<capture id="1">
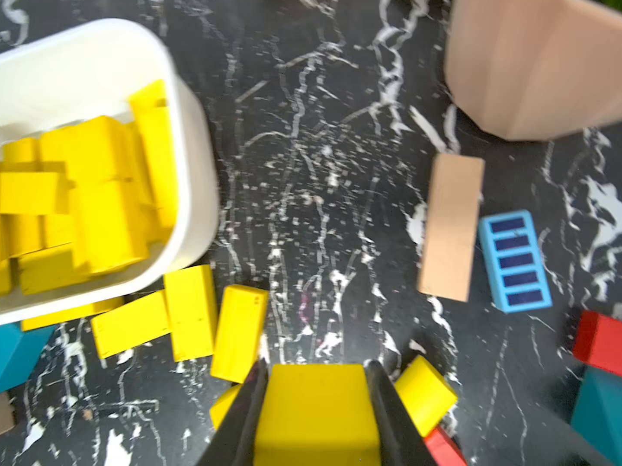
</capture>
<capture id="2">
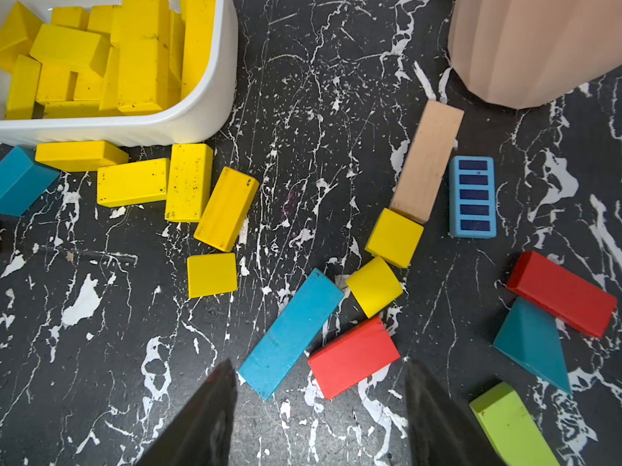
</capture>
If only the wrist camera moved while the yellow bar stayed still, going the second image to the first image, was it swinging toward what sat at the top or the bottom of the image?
The top.

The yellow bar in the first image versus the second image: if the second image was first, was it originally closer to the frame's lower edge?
No.

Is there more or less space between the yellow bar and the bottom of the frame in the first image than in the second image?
Less.

